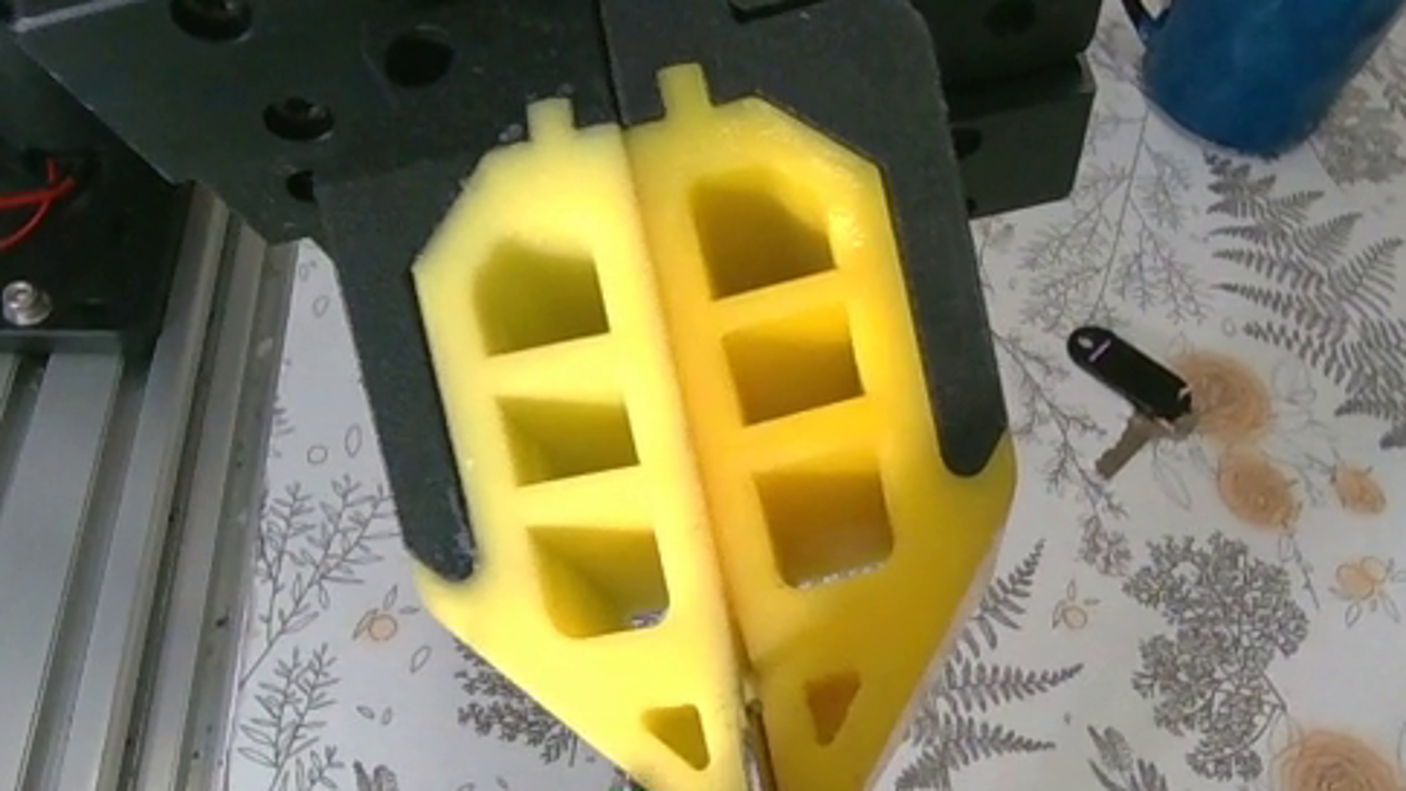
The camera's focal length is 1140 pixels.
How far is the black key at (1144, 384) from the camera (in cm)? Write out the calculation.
Physical size ≈ 5.1 cm
Edges: (1069, 335), (1190, 415)
Size in pixels = √((1190 - 1069)² + (415 - 335)²) = 145 px
Distance from the camera = focal length · physical size / size in pixels = 1140 · 5.1 / 145 = 40.1 cm
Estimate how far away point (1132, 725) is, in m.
0.329
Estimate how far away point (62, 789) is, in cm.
27.8
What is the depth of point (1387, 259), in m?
0.464
